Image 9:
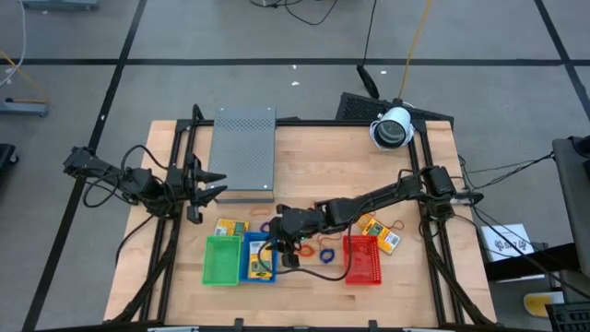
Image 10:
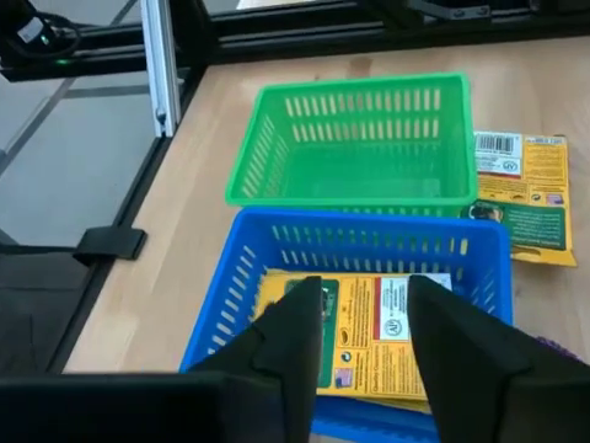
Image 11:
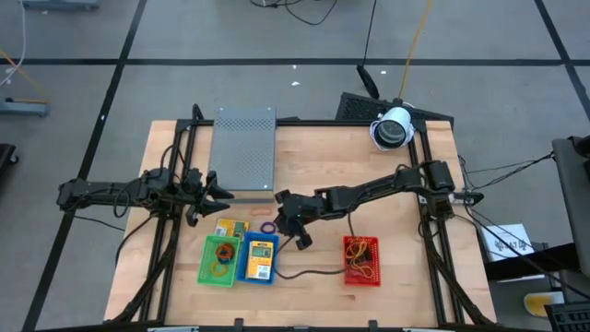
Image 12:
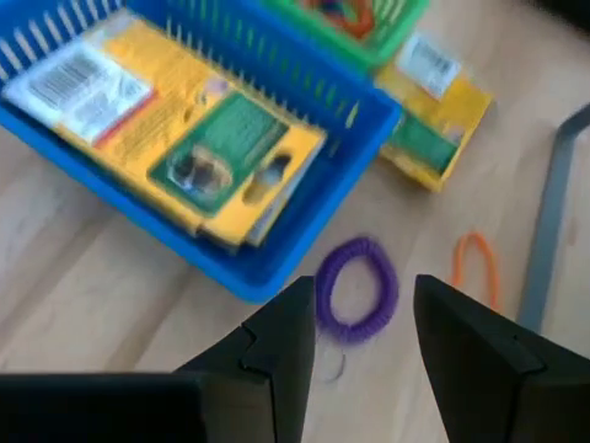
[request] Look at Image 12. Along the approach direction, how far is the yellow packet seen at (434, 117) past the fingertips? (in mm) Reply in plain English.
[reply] 163 millimetres in the pointing direction.
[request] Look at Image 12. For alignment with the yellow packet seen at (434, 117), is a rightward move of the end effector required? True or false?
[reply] true
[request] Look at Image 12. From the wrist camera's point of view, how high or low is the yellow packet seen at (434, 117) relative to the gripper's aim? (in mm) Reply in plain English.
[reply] Moving 30 millimetres up aligns it.
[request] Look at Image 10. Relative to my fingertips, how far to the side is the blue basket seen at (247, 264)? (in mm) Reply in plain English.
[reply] About 57 millimetres left.
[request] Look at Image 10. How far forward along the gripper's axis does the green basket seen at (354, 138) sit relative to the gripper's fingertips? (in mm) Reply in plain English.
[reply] 237 millimetres ahead.
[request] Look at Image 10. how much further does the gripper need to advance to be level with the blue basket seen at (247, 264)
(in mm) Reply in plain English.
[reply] 118 millimetres ahead.
